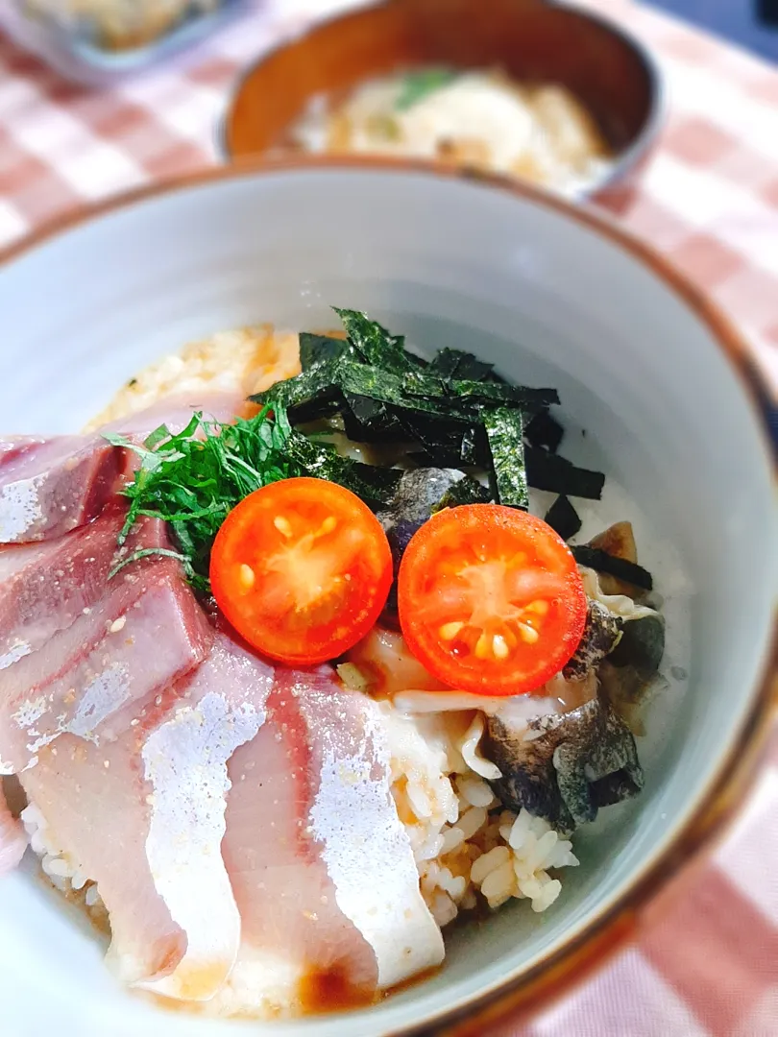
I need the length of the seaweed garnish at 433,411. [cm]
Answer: 4.9 centimetres
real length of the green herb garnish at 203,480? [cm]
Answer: 3.3 centimetres
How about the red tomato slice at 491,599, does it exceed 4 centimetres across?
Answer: no
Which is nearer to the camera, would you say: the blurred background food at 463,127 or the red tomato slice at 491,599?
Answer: the red tomato slice
